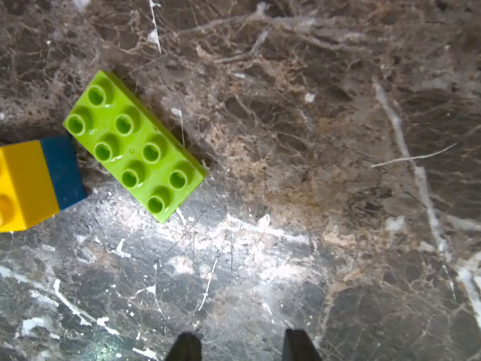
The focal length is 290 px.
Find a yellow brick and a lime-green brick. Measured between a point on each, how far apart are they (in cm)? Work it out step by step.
Yellow brick: at (6, 171), depth: about 11.3 cm
Lime-green brick: at (111, 123), depth: about 13.3 cm
Gap across the image: about 3.8 cm
Depth gap = 13.3 - 11.3 = 2.0 cm
Distance = sqrt(gap across the image^2 + depth gap^2) = sqrt(3.8^2 + 2.0^2) = 4.3 cm
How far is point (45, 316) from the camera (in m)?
0.18
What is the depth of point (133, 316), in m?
0.17
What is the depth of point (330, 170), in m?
0.14
